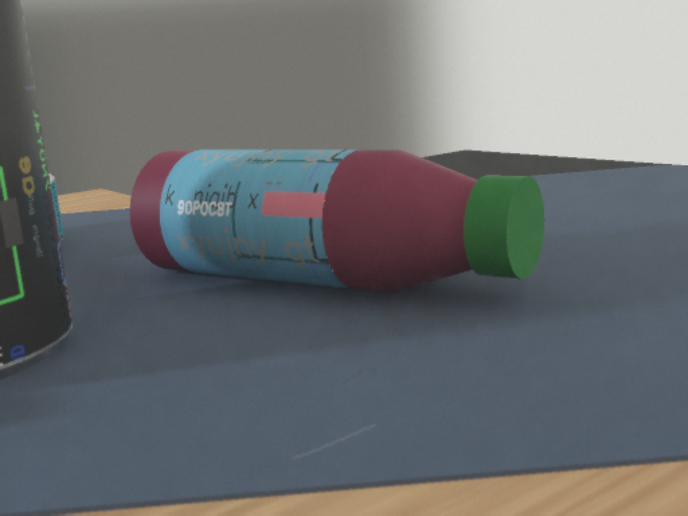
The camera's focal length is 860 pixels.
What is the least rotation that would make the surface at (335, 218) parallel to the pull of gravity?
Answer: 13 deg
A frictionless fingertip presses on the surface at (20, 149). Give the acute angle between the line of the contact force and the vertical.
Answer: 90 deg
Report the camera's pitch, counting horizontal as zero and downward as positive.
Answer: 14 deg
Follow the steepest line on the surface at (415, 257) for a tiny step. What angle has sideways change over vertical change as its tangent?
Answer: 22 deg
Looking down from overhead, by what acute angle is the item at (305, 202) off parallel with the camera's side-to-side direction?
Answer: 33 deg
